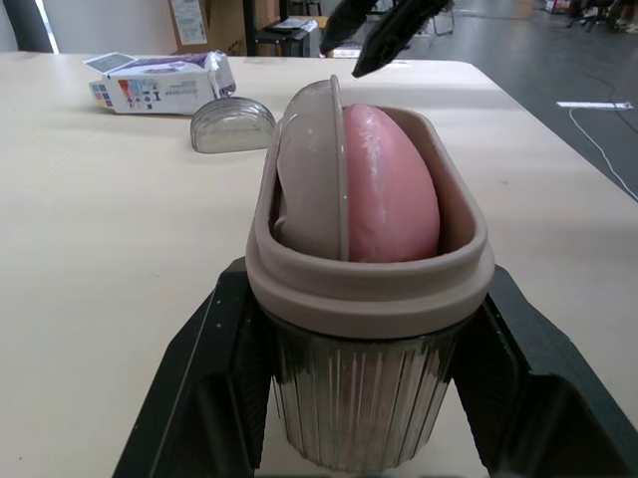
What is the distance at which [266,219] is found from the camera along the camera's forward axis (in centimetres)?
6.5

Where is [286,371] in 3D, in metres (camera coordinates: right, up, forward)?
(-0.006, -0.026, 0.075)

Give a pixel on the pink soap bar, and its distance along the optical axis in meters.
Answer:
(391,184), 0.065 meters

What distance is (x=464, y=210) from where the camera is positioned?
0.07 m

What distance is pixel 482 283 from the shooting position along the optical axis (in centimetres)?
6.2

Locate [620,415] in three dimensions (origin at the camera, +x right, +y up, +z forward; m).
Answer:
(0.044, -0.026, 0.056)

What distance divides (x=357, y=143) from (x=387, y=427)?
5.8cm

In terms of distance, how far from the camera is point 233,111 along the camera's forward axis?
295mm

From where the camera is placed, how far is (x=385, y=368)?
6.4cm

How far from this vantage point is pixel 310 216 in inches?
2.51

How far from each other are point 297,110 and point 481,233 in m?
0.04

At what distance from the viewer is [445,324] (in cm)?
6.1

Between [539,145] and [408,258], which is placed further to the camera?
[539,145]

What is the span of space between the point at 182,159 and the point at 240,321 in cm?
25.5

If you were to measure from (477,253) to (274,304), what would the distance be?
0.03 metres

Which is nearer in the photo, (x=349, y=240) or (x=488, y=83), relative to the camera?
(x=349, y=240)

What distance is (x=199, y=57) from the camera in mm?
382

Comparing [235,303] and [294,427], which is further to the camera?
[294,427]

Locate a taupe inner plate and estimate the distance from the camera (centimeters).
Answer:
(310, 163), 6.5 centimeters
